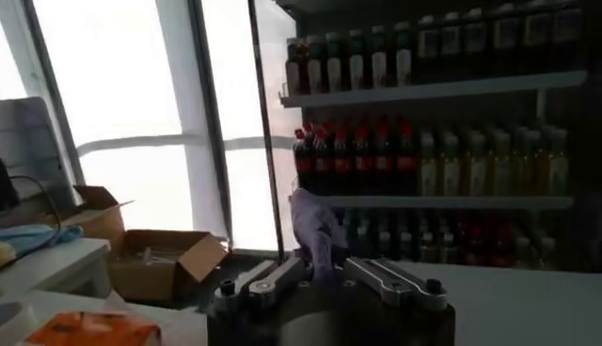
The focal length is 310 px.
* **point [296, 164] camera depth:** 1.133 m
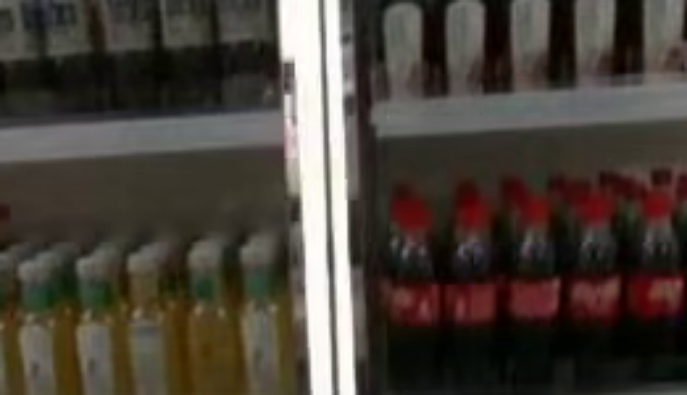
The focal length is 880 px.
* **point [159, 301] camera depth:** 1.081 m
